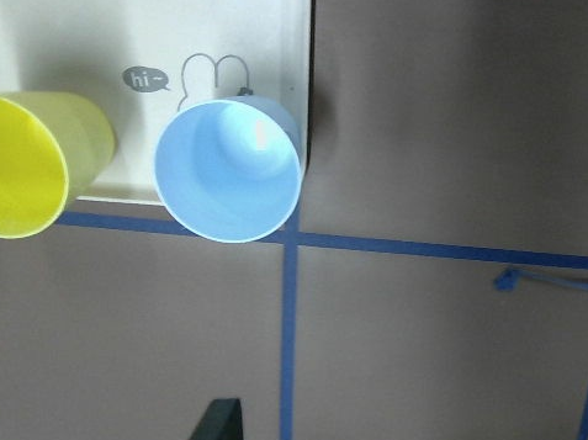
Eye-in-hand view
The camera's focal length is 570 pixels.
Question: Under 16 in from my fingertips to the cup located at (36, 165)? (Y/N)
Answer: Y

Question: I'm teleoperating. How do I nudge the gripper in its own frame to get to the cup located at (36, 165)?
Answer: left 8.8 in / up 2.3 in / forward 7.7 in

